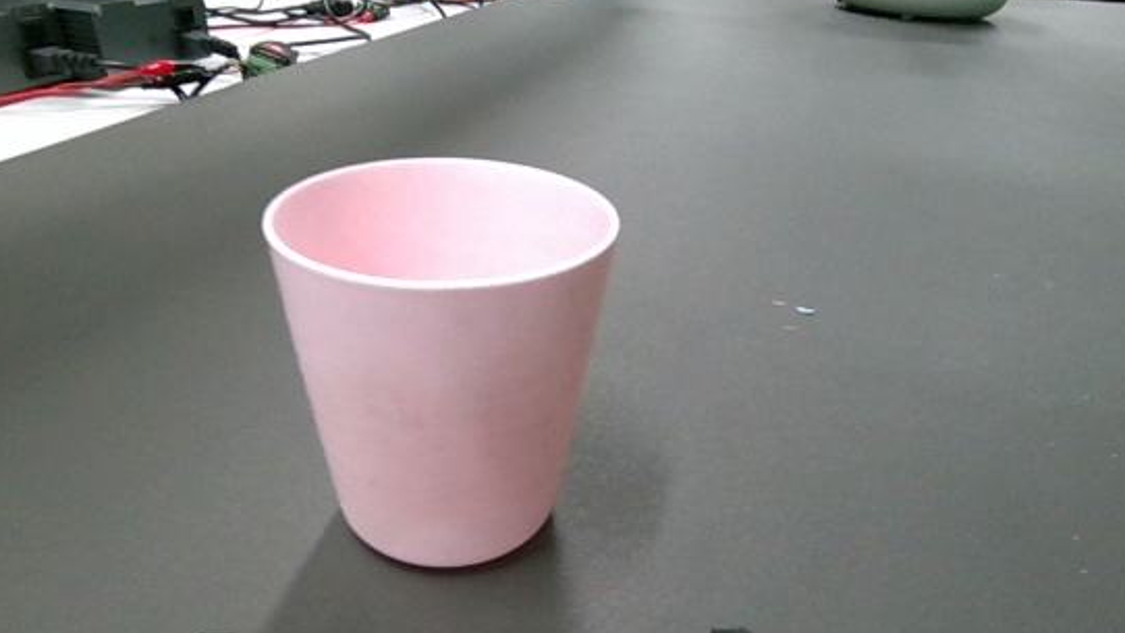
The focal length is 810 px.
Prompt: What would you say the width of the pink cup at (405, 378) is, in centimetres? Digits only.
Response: 6

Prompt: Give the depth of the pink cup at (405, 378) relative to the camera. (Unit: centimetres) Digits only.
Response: 16

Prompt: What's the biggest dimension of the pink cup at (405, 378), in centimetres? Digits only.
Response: 10

